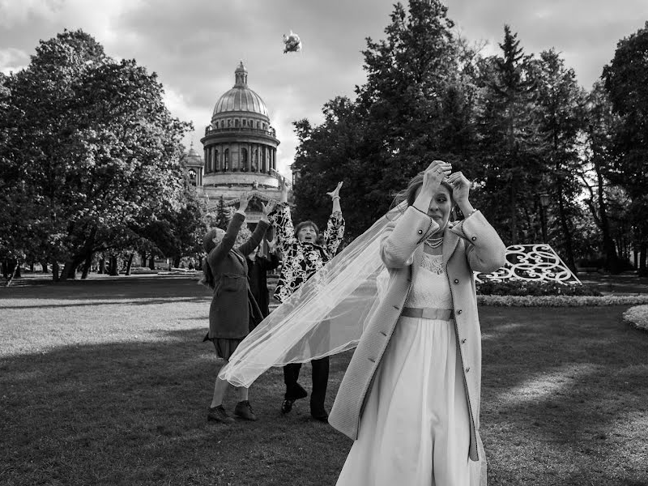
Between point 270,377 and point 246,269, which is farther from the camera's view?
point 270,377

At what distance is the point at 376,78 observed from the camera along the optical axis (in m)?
31.7

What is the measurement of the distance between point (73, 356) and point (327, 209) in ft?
91.0

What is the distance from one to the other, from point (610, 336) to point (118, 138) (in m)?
29.4

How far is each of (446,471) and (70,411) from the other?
4.70m

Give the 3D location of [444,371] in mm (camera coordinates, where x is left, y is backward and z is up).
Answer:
(-716, -3541, -764)

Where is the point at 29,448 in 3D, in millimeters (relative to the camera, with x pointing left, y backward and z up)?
(2585, -5249, -1803)

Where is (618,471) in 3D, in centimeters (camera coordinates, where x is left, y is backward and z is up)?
(-238, -480, -184)

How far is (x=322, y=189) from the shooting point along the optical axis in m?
32.7

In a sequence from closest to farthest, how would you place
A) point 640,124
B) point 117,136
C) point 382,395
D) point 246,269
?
point 382,395 < point 246,269 < point 640,124 < point 117,136

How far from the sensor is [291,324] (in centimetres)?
500

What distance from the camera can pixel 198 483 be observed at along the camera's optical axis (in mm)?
4560

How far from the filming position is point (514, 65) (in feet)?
112

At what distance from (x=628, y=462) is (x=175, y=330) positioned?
10.2m

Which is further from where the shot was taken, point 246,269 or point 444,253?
point 246,269

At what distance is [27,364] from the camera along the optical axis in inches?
355

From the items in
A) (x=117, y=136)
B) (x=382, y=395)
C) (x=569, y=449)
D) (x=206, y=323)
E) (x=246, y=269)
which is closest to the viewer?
(x=382, y=395)

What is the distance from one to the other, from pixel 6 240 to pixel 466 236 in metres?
31.8

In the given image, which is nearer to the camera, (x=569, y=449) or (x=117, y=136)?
(x=569, y=449)

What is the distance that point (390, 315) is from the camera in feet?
11.9

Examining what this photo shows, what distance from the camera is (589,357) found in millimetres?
9820

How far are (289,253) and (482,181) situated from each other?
26.7m

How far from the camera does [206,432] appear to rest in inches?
229
